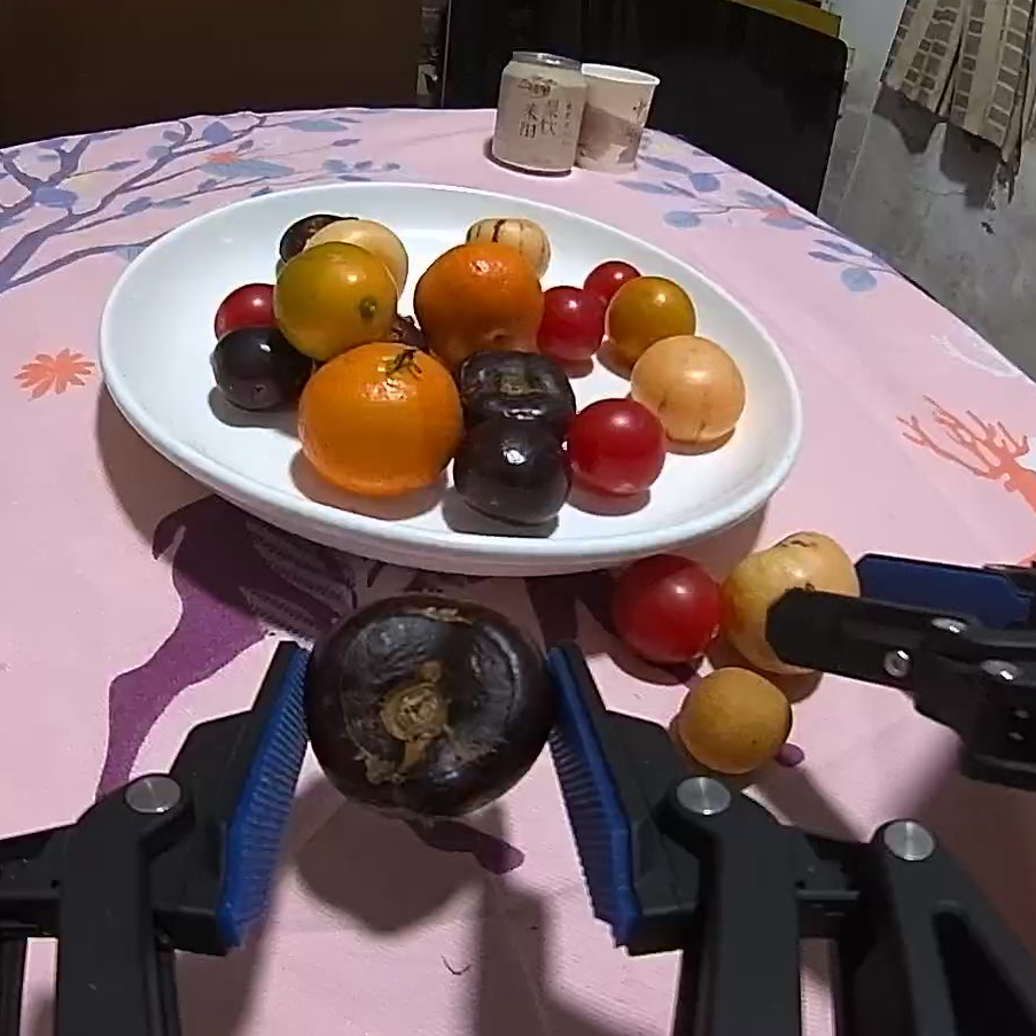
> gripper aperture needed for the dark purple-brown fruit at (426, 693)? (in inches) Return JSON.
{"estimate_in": 1.5}
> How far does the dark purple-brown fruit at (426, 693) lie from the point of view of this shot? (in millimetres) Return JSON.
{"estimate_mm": 105}
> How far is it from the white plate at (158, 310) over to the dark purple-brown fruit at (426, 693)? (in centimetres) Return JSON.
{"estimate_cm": 19.9}
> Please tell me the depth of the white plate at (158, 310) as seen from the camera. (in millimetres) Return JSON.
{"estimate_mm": 246}
